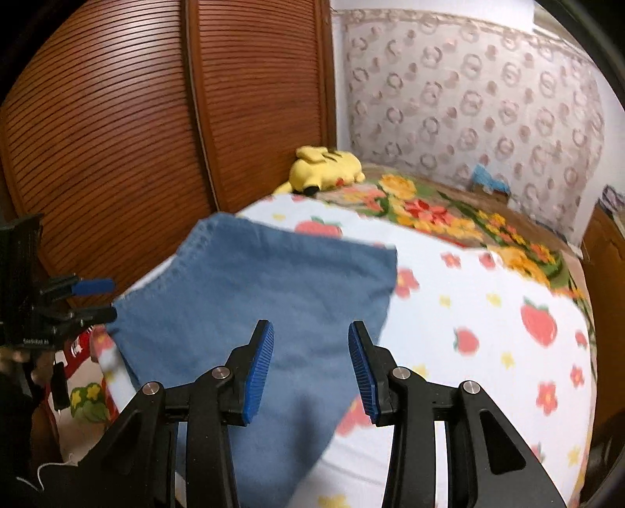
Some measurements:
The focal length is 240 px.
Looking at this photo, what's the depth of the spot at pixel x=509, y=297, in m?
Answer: 0.319 m
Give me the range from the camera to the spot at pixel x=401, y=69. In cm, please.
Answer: 135.0 cm
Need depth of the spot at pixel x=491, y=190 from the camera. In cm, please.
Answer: 134.3 cm
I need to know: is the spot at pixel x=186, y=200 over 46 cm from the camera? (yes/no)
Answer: yes
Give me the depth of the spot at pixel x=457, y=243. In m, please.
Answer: 0.846 m
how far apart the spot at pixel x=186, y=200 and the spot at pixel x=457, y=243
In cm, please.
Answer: 104.6 cm
